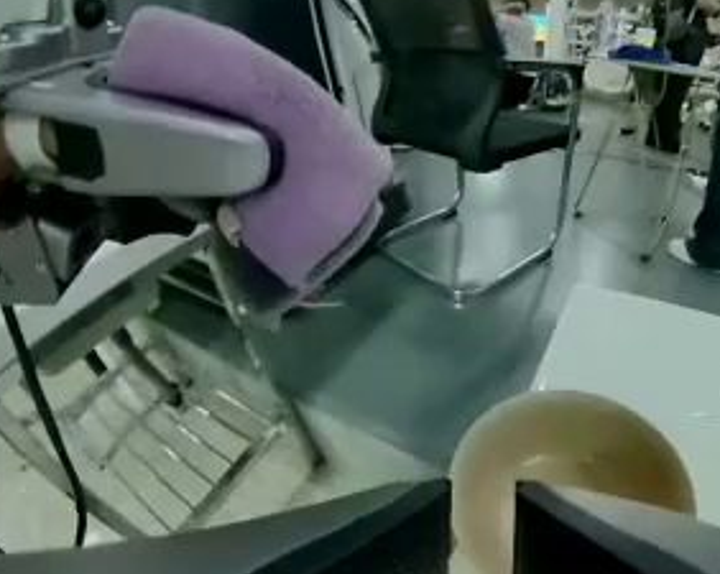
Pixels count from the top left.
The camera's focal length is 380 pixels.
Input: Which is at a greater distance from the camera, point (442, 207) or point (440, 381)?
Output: point (442, 207)
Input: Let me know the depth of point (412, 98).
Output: 103.6 cm
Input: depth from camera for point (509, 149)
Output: 90.3 cm
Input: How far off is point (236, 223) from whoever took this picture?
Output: 14.4 cm
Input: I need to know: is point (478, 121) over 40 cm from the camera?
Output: yes
